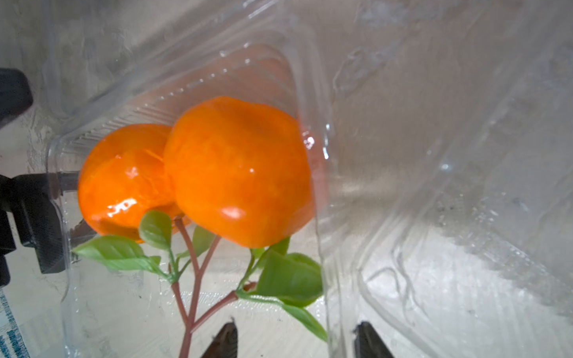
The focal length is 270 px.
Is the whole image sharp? No, parts of it are soft or blurry, such as the dark tips at the bottom edge.
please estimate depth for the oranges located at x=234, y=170 Around 97 mm.
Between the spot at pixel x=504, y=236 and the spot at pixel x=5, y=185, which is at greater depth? The spot at pixel x=5, y=185.
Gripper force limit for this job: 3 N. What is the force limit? 3 N
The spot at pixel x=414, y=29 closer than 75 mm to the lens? No.
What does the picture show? A close view of two shiny orange fruits and a leafy sprig with a clear plastic container, with black gripper parts at the edges.
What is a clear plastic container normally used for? It is normally used to hold and display items such as food.
